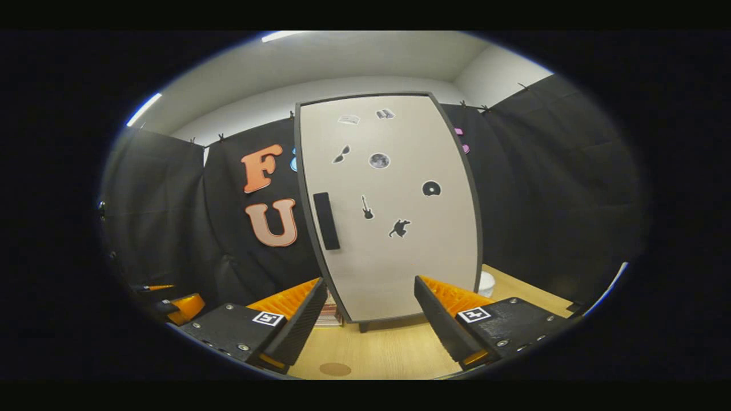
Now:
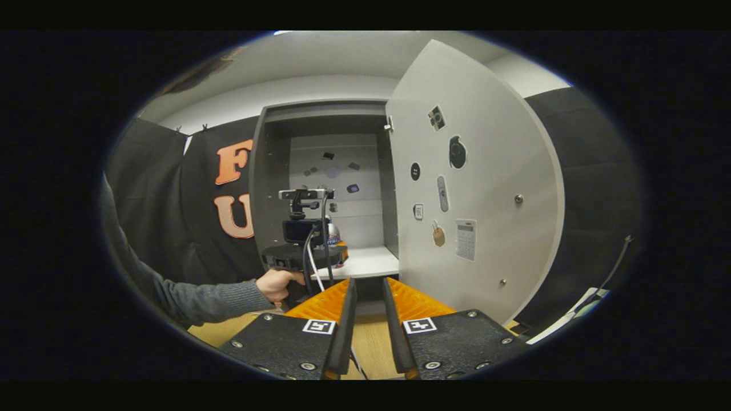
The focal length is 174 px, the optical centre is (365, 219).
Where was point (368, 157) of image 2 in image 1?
hidden
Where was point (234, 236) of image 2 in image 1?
[270, 245]
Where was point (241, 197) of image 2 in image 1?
[275, 204]
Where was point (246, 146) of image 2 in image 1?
[273, 152]
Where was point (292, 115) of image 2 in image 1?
hidden
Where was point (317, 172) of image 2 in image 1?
hidden
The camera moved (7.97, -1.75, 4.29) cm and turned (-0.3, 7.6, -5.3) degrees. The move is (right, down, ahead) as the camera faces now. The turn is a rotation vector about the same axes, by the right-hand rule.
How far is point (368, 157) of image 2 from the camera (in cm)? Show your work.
Match in image 1: hidden, so can't triangulate
Depth by eye ≈ 77.3 cm
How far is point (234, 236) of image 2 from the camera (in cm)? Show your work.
Match in image 1: (270, 245)
Lens distortion: too large to triangulate
Depth by eye ≈ 78.1 cm
